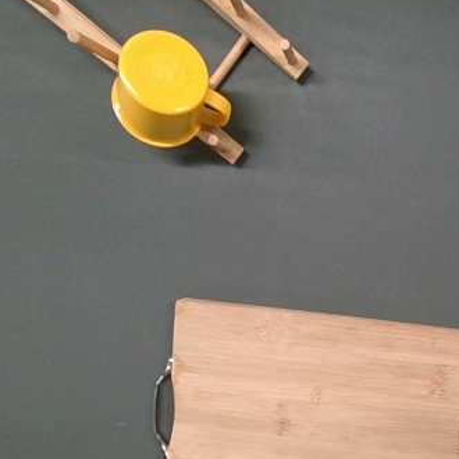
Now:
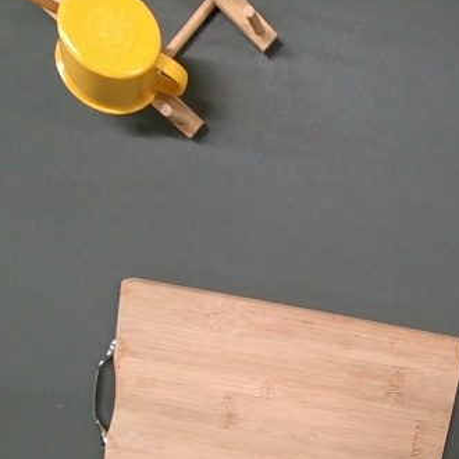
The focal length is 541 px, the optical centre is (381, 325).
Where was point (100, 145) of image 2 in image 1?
[150, 177]
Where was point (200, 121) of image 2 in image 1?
[241, 148]
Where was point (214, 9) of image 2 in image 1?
[249, 44]
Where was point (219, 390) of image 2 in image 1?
[271, 398]
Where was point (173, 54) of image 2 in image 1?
[214, 88]
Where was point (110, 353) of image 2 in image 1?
[168, 371]
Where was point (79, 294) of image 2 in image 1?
[136, 316]
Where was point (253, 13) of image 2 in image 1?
[289, 46]
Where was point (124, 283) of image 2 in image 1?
[178, 303]
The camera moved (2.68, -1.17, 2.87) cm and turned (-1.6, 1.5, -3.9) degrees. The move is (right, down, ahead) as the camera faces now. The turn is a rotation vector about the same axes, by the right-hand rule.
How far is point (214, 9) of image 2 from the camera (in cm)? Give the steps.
Match in image 1: (249, 44)
Lens distortion: too large to triangulate
Depth ≈ 47.3 cm
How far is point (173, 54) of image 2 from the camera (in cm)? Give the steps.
Match in image 1: (214, 88)
Lens distortion: small
Without the rotation = (214, 88) rotated by (1.6, -1.5, 3.9) degrees = (214, 56)
Parallax in x = 214 - 173 = 41 px
Pixels from centre = 214 - 381 = -167 px
Depth = (focal length × move right - pixels from centre × move ahead) / parallax = (541 × 2.68 - (-167) × 2.87) / 41 = (1449.88 - (-479.29)) / 41 = 1929.17 / 41 = 47.1 cm
